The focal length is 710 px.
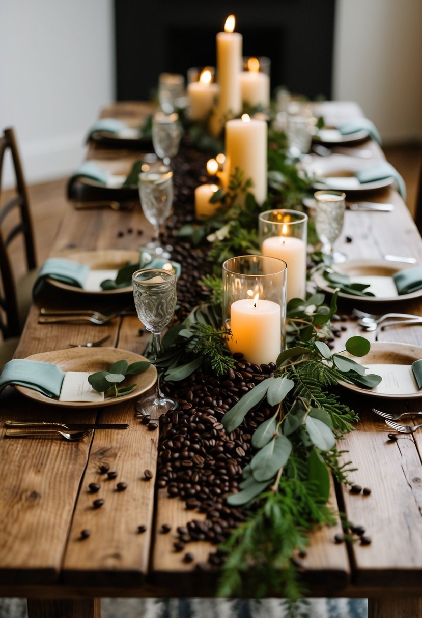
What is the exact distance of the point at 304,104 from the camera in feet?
9.87

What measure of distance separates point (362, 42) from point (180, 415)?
16.0ft

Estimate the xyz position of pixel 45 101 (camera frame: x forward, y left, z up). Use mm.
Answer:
(4840, 1126, 1412)

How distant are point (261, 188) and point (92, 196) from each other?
60cm

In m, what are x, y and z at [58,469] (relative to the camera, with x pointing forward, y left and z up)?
(1.00, 0.21, -0.23)

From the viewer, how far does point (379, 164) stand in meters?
2.27

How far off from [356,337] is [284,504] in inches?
15.4

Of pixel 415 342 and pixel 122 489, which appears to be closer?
pixel 122 489

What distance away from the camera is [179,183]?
7.25 ft

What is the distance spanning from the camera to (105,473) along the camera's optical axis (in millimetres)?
988

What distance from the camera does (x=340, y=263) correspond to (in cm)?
164

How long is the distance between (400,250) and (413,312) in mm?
346

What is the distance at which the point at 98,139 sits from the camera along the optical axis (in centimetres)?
276

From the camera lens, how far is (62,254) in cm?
175

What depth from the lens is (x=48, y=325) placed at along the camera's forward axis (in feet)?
4.65

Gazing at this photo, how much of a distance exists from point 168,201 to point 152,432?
797 mm

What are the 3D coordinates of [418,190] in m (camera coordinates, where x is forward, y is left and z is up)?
(2.51, -0.73, 0.42)

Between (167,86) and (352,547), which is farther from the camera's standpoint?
(167,86)

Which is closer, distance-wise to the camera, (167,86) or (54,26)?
(167,86)

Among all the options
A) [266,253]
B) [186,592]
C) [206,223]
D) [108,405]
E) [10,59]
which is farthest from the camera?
[10,59]

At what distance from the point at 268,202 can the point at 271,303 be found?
67 cm

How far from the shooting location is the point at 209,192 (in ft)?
6.26

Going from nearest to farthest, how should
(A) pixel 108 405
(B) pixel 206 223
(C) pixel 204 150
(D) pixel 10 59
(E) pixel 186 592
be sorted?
(E) pixel 186 592 → (A) pixel 108 405 → (B) pixel 206 223 → (C) pixel 204 150 → (D) pixel 10 59
